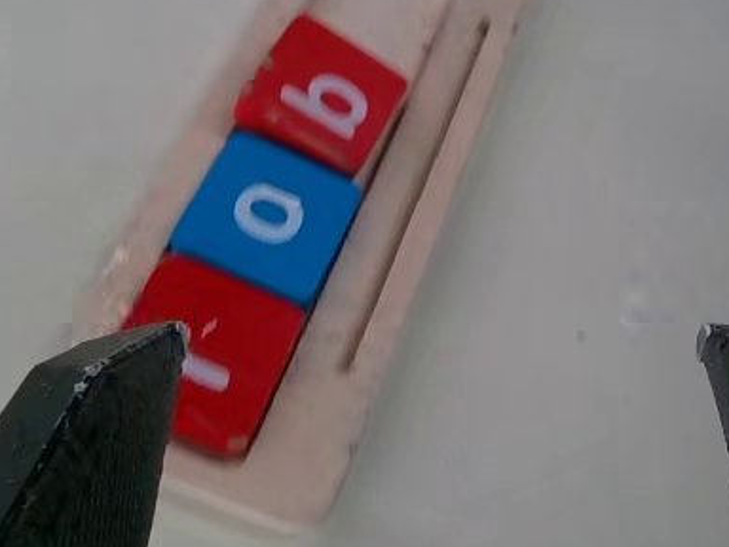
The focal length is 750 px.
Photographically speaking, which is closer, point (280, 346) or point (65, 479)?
point (65, 479)

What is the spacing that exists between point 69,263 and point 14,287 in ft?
0.038

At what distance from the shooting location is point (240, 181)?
0.523 ft

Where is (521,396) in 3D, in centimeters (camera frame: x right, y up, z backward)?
(3.3, -2.6, -15.8)

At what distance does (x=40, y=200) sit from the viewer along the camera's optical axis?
160 mm

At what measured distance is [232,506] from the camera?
0.136m

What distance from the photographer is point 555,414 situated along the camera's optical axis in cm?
15.8

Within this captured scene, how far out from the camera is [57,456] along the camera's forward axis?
0.214ft

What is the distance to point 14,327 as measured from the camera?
0.483 ft

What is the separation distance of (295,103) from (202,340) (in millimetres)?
58

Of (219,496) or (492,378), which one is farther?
(492,378)

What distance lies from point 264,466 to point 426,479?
3.2 centimetres

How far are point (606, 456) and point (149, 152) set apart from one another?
0.394 ft

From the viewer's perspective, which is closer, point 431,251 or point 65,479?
point 65,479

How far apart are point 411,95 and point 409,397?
75mm

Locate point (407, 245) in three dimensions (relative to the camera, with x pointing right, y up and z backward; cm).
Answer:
(0.9, 0.6, -16.5)

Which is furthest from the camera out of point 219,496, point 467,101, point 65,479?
point 467,101

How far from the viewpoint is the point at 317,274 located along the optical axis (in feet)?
0.503

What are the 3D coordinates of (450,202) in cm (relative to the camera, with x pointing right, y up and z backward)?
(2.0, 1.6, -17.5)

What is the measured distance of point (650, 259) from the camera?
7.07 inches

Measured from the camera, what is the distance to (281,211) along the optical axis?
158 mm

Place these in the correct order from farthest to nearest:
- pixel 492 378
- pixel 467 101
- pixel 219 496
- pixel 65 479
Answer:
pixel 467 101, pixel 492 378, pixel 219 496, pixel 65 479
